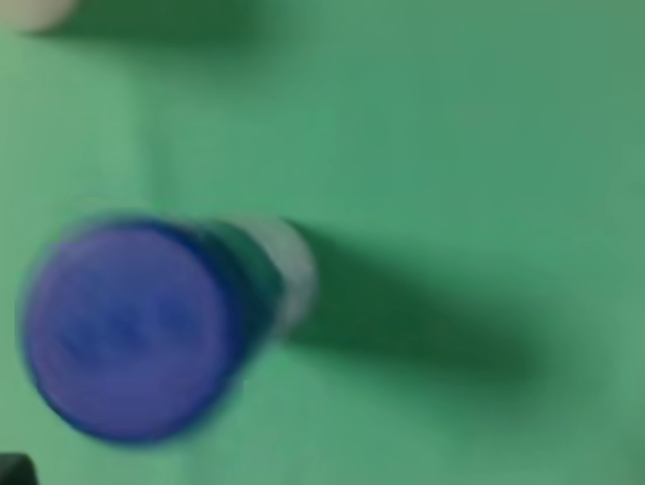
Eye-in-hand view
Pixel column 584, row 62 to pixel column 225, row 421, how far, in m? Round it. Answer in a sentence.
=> Between pixel column 584, row 62 and pixel column 225, row 421, the distance is 0.20 m.
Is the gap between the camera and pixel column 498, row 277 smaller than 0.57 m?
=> yep
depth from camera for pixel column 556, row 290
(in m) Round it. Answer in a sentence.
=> Pixel column 556, row 290 lies at roughly 0.34 m from the camera.
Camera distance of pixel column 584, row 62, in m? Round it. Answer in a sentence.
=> The distance between the lens and pixel column 584, row 62 is 0.34 m.
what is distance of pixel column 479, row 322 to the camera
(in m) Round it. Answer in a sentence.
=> The depth at pixel column 479, row 322 is 0.34 m.
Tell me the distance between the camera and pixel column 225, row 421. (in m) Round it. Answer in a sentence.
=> Pixel column 225, row 421 lies at roughly 0.35 m from the camera.
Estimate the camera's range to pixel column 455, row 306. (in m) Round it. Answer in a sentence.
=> The depth at pixel column 455, row 306 is 0.34 m.
